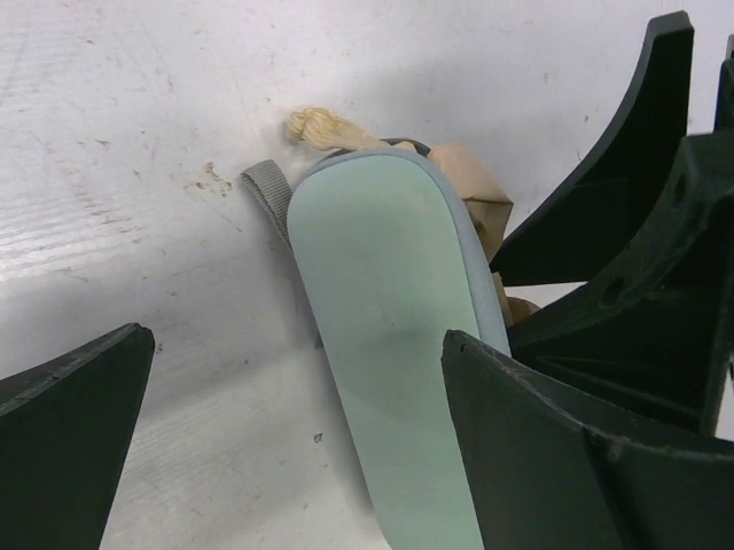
**Question:** How far does the grey strap sit from the gripper fingertips?
(a) 50mm (b) 198mm (c) 99mm
**Answer:** c

**Question:** How far does the pale mint-green pouch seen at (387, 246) sit from the gripper fingertips?
(a) 24mm (b) 46mm (c) 13mm
**Answer:** b

